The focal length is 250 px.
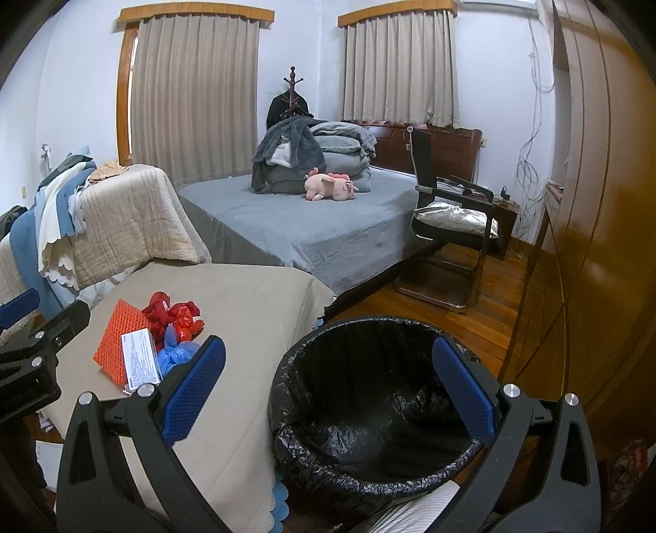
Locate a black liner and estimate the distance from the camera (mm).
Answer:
[369,405], 455 mm

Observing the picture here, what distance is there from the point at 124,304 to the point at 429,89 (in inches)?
109.63

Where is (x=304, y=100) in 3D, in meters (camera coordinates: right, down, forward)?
(-0.319, -2.159, 2.687)

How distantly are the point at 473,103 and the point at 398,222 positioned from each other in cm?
168.0

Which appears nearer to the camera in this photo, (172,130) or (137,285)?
(137,285)

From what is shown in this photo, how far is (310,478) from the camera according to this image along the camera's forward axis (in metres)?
0.219

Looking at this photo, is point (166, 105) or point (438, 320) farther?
point (166, 105)

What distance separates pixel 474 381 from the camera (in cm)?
7.4

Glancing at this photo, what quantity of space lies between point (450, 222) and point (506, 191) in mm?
1344

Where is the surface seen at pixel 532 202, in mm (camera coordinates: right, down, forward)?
(1827, -598, 1648)

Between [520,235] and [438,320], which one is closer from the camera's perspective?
[438,320]

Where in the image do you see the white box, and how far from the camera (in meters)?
(139, 361), 0.287 meters

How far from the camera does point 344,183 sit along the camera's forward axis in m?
1.384

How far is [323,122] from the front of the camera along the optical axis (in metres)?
1.531

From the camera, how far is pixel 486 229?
1001 mm

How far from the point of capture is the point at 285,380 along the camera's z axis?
1.125ft

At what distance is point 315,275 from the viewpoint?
3.277 ft

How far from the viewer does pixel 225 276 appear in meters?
0.616

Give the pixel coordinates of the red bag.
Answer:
(176, 313)

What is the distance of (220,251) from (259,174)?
25.37 inches
